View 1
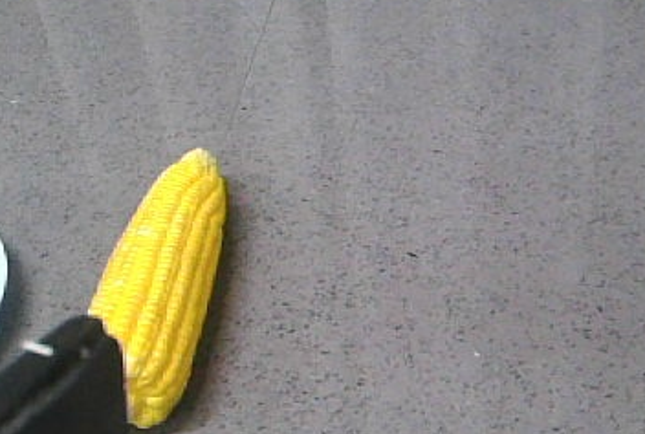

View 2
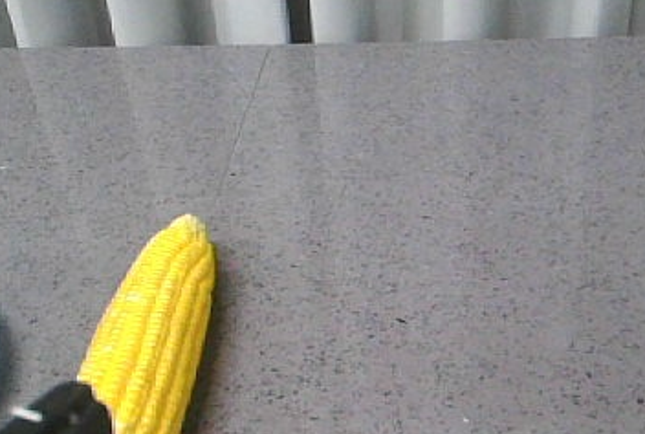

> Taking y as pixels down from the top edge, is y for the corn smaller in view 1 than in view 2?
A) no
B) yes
B)
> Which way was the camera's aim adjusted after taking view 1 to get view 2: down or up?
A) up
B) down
A)
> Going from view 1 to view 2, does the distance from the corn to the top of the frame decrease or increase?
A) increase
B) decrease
A)
